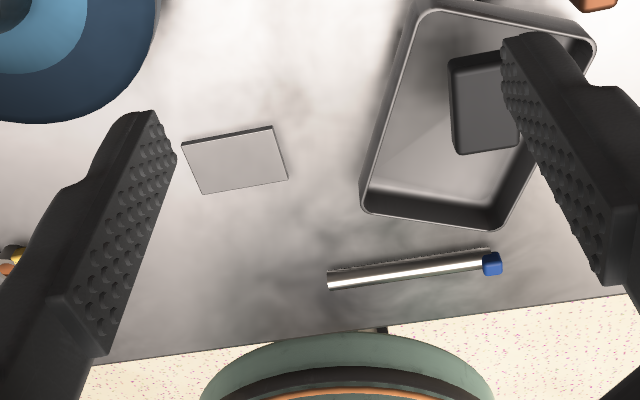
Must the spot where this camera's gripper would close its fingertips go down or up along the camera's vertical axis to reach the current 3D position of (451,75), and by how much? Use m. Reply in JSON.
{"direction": "up", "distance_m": 0.041}

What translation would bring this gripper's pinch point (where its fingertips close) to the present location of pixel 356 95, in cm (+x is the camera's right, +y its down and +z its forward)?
(2.1, -4.1, 21.1)

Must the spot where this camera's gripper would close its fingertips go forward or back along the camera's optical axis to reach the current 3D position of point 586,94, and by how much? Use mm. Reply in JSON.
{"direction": "back", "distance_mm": 36}

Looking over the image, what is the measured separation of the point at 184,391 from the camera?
199.0 cm

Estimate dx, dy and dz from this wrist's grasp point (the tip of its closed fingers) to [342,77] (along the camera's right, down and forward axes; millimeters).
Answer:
(12, -51, 203)

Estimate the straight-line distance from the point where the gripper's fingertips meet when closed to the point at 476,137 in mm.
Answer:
195

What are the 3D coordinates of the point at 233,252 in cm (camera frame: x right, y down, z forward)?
(-6.6, 4.0, 42.7)

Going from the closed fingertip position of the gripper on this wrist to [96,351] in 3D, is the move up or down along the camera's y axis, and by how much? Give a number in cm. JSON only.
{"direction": "down", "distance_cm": 4.9}

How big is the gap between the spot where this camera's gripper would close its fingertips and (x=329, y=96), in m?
0.215

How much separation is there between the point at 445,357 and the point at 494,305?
10.7 cm

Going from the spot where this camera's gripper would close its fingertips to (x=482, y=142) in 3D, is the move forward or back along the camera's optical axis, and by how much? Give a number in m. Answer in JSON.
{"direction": "forward", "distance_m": 0.177}

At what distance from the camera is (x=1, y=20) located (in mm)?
249

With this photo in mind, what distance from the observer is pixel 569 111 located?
9.5cm

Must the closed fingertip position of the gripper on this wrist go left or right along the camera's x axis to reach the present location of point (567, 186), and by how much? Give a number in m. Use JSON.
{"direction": "right", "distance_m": 0.039}

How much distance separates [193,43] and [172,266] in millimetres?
187

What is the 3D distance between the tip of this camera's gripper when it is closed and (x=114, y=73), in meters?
0.192

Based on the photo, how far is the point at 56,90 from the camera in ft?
0.959

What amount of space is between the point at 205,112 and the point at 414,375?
0.308 meters

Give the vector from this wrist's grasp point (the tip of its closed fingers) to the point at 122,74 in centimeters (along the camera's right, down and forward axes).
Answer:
(-10.3, -4.1, 15.4)

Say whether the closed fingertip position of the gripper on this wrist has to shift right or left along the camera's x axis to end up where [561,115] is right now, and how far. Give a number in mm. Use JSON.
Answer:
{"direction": "right", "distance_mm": 39}
